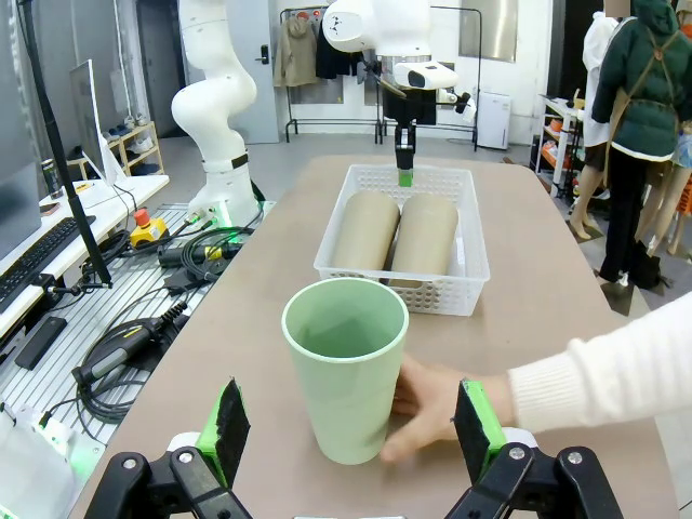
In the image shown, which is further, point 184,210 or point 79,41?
point 79,41

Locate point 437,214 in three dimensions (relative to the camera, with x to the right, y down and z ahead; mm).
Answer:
(121, -79, 521)

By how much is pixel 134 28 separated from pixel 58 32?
1579 mm

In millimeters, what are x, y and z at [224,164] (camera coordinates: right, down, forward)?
(-291, -254, 871)

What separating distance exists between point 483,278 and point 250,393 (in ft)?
0.958

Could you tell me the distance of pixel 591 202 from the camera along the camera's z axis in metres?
2.547

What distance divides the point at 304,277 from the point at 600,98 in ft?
5.851

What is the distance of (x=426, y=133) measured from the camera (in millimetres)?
3860

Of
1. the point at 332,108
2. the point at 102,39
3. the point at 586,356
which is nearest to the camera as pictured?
the point at 586,356

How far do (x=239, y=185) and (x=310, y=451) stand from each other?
0.735 meters

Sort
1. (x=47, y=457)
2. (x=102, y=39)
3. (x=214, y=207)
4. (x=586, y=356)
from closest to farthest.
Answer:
1. (x=586, y=356)
2. (x=47, y=457)
3. (x=214, y=207)
4. (x=102, y=39)

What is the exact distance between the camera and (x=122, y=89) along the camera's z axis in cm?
281.3

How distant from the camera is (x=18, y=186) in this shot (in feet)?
2.692

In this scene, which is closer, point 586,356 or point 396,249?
point 586,356

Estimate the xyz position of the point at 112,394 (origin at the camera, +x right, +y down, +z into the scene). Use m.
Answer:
(-0.402, 0.207, 0.568)

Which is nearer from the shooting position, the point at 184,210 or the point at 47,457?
the point at 47,457

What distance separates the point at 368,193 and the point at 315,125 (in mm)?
3680

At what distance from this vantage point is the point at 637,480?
0.274m

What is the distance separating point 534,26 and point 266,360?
4.021 meters

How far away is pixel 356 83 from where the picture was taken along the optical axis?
11.798 ft

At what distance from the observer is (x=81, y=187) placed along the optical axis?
1190 mm

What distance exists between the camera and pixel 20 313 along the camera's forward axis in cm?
65.3

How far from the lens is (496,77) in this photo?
3.352 meters
